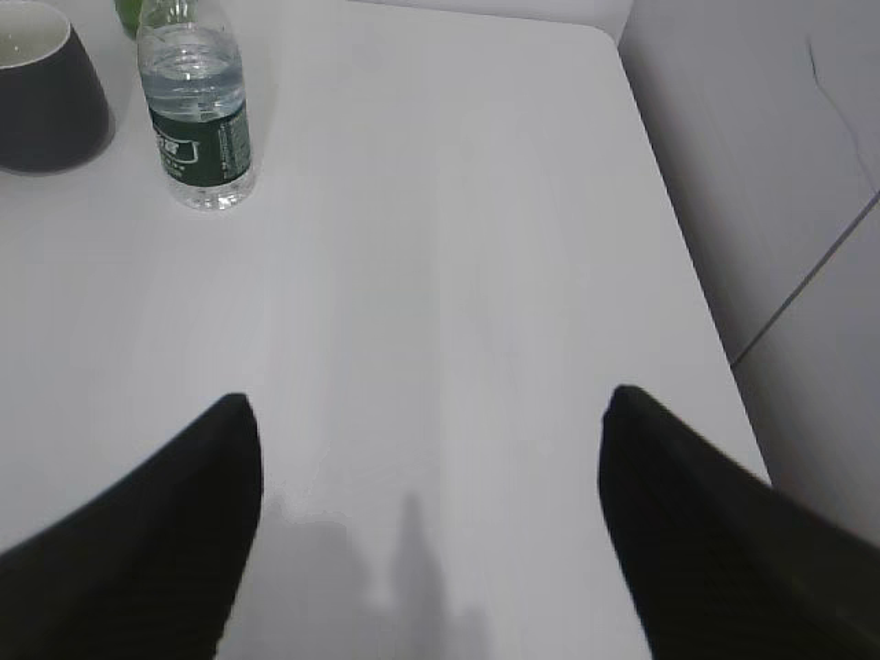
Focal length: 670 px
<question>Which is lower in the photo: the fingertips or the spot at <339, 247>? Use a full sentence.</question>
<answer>In the photo, the fingertips appear lower than the spot at <339, 247>.</answer>
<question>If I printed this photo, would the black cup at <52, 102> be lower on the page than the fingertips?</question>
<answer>No.</answer>
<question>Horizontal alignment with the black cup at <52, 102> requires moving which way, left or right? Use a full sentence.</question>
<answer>With respect to the fingers, the black cup at <52, 102> is located on the left.</answer>
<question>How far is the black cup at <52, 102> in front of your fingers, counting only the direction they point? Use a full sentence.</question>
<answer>In the gripper's forward direction, the gap from the tips to the black cup at <52, 102> measures 33.5 centimetres.</answer>
